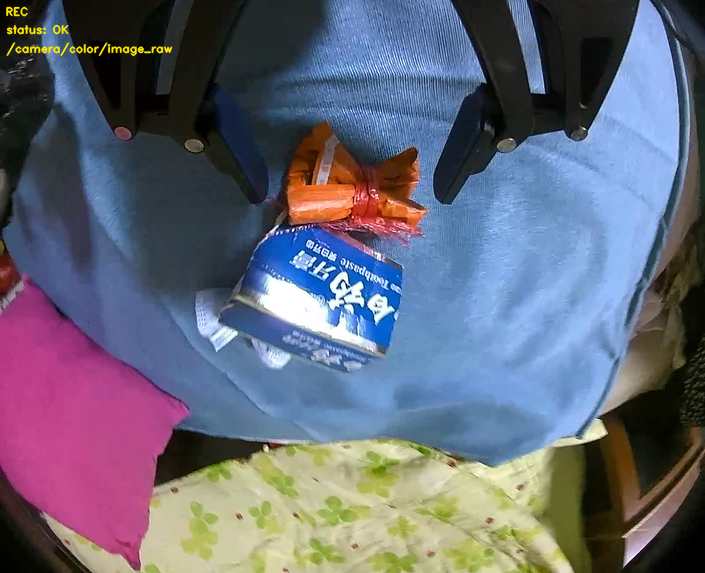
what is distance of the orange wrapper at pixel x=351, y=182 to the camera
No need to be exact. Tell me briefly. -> About 4 inches from the camera.
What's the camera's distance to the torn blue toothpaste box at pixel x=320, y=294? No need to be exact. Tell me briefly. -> Depth: 5 inches.
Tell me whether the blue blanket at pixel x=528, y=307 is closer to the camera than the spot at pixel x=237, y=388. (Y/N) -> Y
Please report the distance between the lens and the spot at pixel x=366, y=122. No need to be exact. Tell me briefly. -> 5 inches, roughly.
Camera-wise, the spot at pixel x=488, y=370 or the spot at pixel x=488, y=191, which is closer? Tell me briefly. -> The spot at pixel x=488, y=191, I think.
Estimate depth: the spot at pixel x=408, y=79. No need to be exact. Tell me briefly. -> About 4 inches from the camera.
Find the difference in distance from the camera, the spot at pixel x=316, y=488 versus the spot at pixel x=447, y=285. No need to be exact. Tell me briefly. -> About 12 inches further away.
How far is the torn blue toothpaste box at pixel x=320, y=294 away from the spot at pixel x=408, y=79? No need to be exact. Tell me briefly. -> My estimate is 4 inches.
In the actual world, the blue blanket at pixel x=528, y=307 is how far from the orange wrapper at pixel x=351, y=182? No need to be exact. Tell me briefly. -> Looks like 7 inches.
